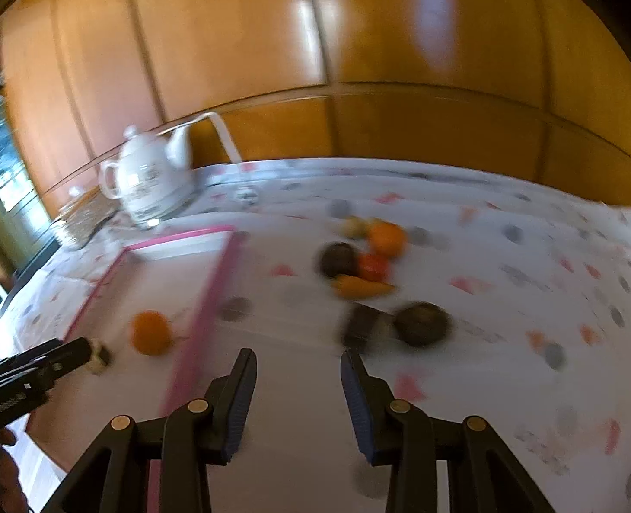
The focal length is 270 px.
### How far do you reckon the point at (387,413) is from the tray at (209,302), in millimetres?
approx 195 mm

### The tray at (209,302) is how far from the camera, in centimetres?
22.5 cm or so.

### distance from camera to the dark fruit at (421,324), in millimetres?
The depth is 181 mm.

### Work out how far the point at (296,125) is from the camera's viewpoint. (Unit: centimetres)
About 44.5 cm from the camera.

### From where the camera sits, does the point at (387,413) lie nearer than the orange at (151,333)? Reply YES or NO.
YES.

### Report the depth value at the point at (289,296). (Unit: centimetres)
I'd say 24.5 cm.

